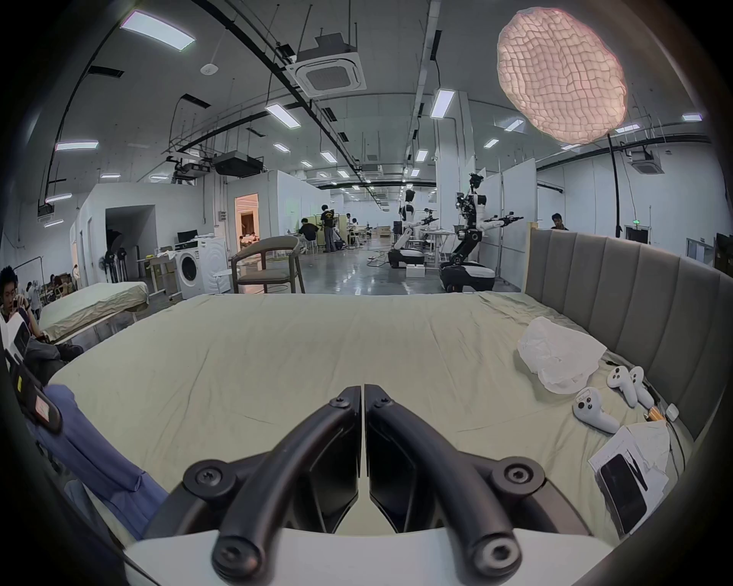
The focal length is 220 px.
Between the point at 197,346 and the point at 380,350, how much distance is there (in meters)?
0.58

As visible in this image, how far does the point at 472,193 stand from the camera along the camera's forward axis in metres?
2.32

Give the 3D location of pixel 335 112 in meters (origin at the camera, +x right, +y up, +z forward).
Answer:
(-1.048, 5.949, 5.446)

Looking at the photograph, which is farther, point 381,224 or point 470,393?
point 381,224

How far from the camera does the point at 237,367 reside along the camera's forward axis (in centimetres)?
47.1

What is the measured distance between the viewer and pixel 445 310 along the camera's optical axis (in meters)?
0.82

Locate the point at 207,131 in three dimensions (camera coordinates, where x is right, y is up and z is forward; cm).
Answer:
(-516.8, 527.3, 442.8)

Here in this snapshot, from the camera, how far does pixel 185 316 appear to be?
2.566 feet

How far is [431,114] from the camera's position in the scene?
349.4 cm

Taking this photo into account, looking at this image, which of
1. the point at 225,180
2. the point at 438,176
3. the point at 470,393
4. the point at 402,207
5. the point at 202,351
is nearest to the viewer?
the point at 470,393

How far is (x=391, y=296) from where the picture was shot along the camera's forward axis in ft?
3.32

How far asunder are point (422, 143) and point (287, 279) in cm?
700.0

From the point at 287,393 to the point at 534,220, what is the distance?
9.566 ft

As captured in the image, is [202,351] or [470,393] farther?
[202,351]

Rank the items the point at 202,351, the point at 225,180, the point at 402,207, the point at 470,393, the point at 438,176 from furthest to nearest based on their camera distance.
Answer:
1. the point at 225,180
2. the point at 438,176
3. the point at 402,207
4. the point at 202,351
5. the point at 470,393

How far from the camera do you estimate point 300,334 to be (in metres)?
0.66

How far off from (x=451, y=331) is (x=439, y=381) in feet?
0.83

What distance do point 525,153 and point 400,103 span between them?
560.2 cm

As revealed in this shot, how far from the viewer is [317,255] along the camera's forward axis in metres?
6.49

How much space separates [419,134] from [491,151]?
325.2 cm

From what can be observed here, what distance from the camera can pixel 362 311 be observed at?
842 millimetres

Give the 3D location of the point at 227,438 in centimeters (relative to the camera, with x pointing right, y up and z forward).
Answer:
(-24.2, -25.2, 26.9)

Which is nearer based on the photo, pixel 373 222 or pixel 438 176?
pixel 438 176
